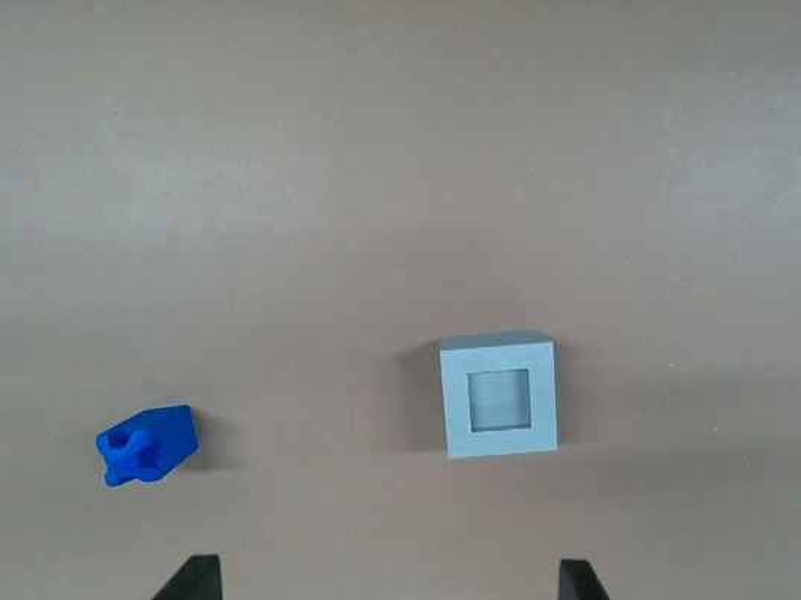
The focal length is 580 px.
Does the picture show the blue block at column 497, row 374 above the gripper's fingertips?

yes

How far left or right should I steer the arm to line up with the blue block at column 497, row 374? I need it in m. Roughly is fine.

right: 0.06 m

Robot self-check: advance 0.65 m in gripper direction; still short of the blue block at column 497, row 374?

no

